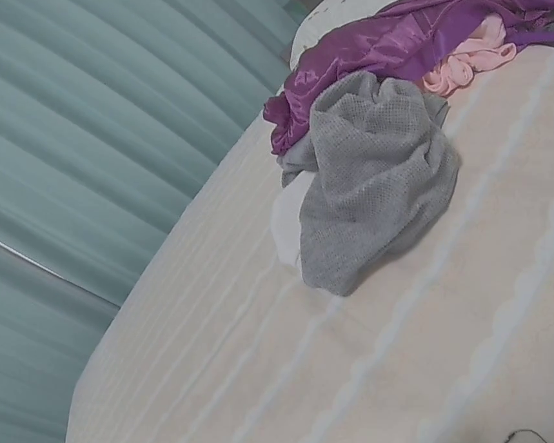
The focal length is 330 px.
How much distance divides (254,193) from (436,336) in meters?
0.514

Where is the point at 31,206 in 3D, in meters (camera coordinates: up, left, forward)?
(0.117, 0.982, 1.205)

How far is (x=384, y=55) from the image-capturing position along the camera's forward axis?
35.9cm

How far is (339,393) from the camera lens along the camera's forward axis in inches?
9.13

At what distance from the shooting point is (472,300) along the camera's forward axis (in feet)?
0.662

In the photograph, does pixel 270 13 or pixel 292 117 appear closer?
pixel 292 117

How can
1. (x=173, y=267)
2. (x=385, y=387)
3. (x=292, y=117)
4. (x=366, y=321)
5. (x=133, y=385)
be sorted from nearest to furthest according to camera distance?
1. (x=385, y=387)
2. (x=366, y=321)
3. (x=292, y=117)
4. (x=133, y=385)
5. (x=173, y=267)

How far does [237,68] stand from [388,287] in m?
1.437

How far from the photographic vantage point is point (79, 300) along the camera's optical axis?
1.419 meters

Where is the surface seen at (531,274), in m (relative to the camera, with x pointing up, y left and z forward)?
(-0.024, -0.164, 0.181)

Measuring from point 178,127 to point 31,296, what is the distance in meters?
1.006

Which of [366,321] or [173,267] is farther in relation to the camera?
[173,267]

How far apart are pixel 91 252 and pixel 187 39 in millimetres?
971

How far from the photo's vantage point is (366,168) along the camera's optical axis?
288 mm

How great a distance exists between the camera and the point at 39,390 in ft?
4.635

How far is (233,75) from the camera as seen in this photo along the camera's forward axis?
1473 mm

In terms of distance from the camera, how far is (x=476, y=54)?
14.00 inches

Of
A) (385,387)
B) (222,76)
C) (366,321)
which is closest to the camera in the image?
(385,387)

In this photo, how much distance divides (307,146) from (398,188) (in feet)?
0.457

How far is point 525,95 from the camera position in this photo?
28.6 centimetres

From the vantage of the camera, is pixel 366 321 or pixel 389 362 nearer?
pixel 389 362

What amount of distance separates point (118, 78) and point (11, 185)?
587 mm

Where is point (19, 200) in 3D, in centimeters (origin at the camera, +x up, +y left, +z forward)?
(14.3, 102.6, 118.2)
